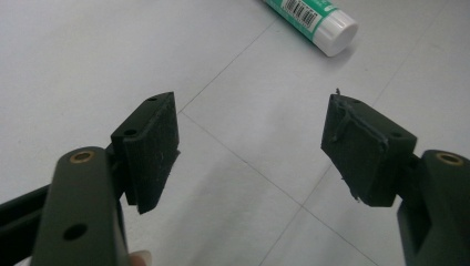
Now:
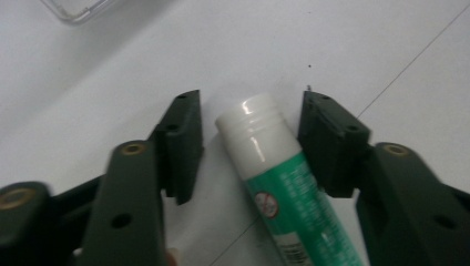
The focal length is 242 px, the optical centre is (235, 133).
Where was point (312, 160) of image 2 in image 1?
on the gripper
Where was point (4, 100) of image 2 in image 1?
out of view
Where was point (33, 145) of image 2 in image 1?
[152, 12]
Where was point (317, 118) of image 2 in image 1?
on the gripper
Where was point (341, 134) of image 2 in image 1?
on the gripper
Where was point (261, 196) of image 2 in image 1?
moved
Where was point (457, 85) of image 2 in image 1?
out of view
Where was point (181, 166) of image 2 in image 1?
on the gripper
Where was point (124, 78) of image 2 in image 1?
out of view
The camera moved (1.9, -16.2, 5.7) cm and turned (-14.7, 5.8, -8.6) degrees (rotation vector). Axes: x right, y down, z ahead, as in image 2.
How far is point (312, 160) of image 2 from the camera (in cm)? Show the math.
Match in image 1: it moves with the camera, so can't triangulate
Estimated depth ≈ 8.4 cm
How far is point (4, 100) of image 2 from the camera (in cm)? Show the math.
Match in image 1: out of view, so can't triangulate
Estimated depth ≈ 10.5 cm
